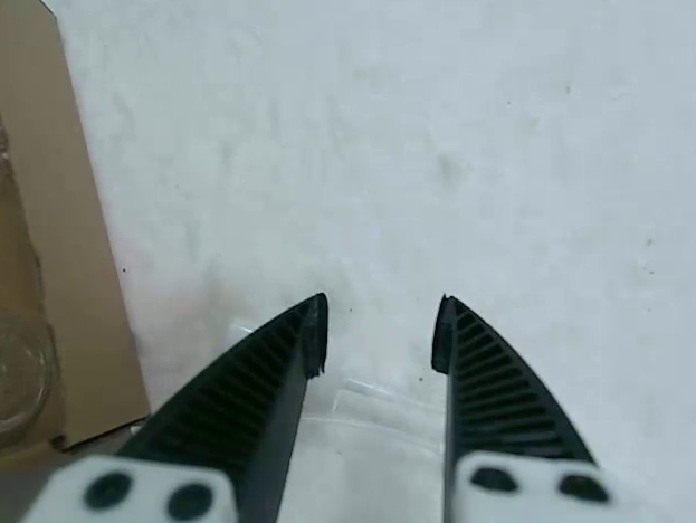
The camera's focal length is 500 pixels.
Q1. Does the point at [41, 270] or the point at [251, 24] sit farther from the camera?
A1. the point at [251, 24]

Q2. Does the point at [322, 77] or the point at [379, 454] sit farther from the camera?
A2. the point at [322, 77]

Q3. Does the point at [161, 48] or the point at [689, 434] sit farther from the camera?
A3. the point at [161, 48]

